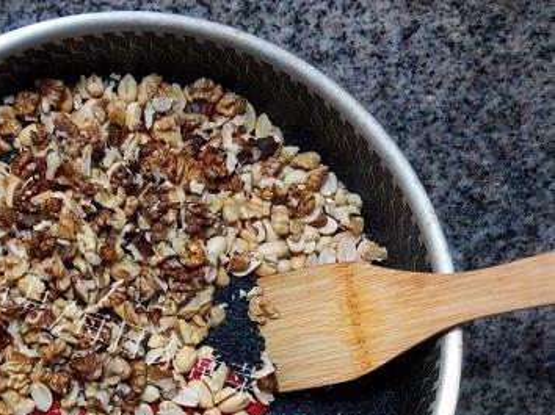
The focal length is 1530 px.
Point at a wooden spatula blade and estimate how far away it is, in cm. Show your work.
Pixel: (315, 326)
Edges: (311, 268), (319, 386)
Size in pixels = √((319 - 311)² + (386 - 268)²) = 118 px
True size ≈ 5.5 cm
Distance = focal length · true size / size in pixels = 1530 · 5.5 / 118 = 71.3 cm
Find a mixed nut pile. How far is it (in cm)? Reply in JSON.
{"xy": [108, 334], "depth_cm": 72.5}
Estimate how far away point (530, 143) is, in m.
0.786
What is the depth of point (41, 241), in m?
0.722
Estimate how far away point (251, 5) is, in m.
0.786
